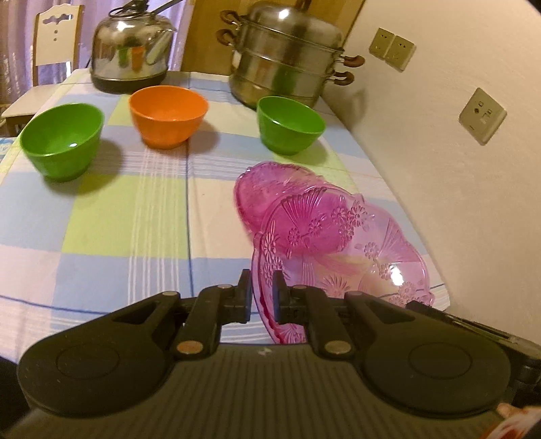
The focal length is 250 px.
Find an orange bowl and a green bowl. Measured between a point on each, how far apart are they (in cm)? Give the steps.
Orange bowl: at (166, 113), depth ~ 45.6 cm
Green bowl: at (284, 114), depth ~ 54.4 cm
Gap across the image ~ 24.5 cm
Depth gap = 54.4 - 45.6 = 8.8 cm
Total distance = sqrt(gap across the image**2 + depth gap**2) = sqrt(24.5**2 + 8.8**2) = 26.0 cm
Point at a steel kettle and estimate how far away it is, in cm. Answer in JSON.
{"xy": [132, 42], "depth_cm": 42.1}
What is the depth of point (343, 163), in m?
0.57
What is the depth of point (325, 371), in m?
0.05
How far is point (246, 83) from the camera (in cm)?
56.6
